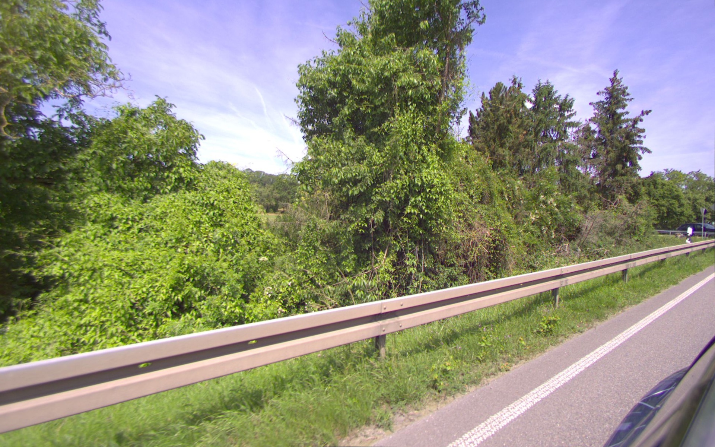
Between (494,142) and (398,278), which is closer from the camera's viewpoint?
(398,278)

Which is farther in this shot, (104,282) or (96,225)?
(96,225)

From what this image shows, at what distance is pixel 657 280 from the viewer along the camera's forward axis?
8.92 m

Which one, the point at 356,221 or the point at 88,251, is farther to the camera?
the point at 356,221

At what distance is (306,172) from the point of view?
7740mm

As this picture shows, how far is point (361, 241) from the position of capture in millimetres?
8271

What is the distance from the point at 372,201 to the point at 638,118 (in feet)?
84.6

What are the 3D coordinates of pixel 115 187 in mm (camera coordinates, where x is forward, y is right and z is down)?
(7389, -4740, -608)

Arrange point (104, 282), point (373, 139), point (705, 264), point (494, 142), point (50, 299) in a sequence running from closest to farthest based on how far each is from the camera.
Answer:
point (104, 282)
point (50, 299)
point (373, 139)
point (705, 264)
point (494, 142)

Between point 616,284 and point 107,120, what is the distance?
12.0m

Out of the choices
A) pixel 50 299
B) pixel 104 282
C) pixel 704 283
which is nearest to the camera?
pixel 104 282

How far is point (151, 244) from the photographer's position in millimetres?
6669

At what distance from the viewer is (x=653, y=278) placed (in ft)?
31.6

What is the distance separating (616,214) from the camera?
2452cm

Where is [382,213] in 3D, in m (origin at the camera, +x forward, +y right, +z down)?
(7.22, 0.59, -0.11)

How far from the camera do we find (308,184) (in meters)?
7.75

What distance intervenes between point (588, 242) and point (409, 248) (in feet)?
55.8

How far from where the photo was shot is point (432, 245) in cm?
1092

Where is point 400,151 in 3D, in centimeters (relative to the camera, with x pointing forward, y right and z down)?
(739, 95, -130)

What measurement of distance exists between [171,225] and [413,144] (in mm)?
5001

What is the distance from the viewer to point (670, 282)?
901 centimetres

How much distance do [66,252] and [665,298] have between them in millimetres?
10799

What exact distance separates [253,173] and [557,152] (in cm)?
2332
